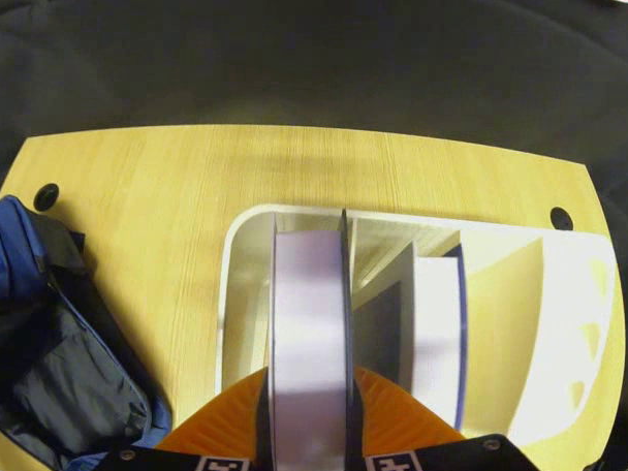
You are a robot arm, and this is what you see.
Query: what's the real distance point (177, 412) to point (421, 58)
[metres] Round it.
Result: roughly 0.54 metres
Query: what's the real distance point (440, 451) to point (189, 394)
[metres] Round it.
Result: roughly 0.37 metres
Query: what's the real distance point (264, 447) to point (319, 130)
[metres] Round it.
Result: roughly 0.48 metres
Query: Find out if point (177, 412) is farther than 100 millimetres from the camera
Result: yes
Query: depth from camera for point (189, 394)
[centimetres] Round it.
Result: roughly 35 centimetres
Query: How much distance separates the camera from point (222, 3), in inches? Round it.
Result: roughly 9 inches
